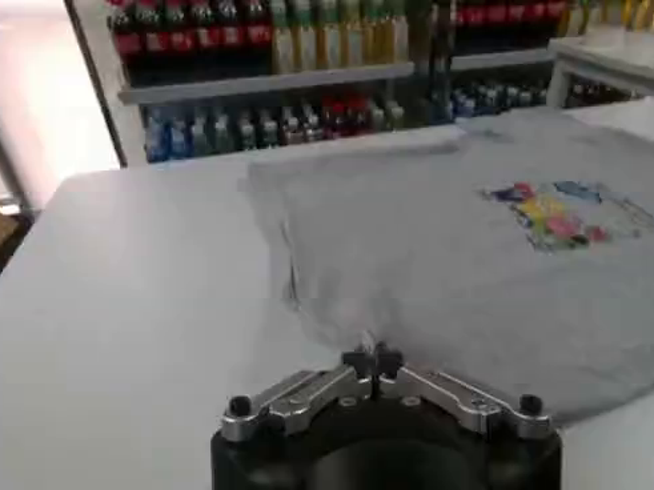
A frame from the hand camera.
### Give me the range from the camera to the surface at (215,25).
1.24 m.

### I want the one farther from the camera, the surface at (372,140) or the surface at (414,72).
The surface at (414,72).

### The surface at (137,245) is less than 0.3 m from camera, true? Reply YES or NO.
NO.

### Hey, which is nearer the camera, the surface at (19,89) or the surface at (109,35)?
The surface at (109,35).

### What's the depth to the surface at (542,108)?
0.76 m.

